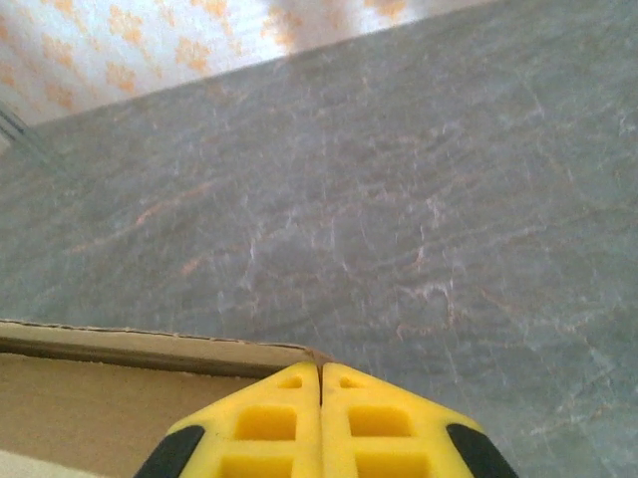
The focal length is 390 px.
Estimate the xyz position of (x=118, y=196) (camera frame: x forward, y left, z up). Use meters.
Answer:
(0.454, 0.240, 0.046)

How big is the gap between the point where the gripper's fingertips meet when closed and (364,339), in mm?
153

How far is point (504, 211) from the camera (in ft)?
0.86

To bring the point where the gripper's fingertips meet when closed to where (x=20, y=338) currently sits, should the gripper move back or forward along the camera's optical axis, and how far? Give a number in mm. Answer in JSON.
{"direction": "forward", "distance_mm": 61}

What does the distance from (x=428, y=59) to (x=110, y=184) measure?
0.40 meters

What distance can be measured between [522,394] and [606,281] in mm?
81

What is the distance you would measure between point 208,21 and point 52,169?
0.32m

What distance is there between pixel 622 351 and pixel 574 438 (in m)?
0.05

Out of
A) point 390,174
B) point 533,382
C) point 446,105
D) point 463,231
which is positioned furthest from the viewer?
point 446,105

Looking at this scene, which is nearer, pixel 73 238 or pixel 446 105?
pixel 446 105

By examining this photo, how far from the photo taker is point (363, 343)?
0.787ft

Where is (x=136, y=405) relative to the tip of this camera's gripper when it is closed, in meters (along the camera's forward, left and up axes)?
(0.036, 0.063, -0.022)

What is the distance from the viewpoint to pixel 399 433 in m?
0.07

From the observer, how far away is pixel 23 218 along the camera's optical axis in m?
0.50

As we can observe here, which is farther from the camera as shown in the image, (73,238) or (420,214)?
(73,238)

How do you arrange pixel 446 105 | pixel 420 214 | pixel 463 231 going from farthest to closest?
pixel 446 105, pixel 420 214, pixel 463 231

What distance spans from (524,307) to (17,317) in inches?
17.53

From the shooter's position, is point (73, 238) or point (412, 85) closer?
point (412, 85)

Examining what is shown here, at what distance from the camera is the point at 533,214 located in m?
0.25

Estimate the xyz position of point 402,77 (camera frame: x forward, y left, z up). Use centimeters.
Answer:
(40.2, -8.2, 16.5)

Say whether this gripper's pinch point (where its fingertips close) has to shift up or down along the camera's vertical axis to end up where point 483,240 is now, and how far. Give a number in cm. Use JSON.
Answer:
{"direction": "up", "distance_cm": 3.2}

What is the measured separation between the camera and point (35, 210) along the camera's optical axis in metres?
0.51

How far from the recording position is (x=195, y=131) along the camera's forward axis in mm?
485

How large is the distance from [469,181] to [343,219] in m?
0.10

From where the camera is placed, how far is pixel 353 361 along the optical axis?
0.770 ft

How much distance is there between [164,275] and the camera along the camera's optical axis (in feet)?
1.12

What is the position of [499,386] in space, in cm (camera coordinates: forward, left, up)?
(19.9, -9.1, -7.8)
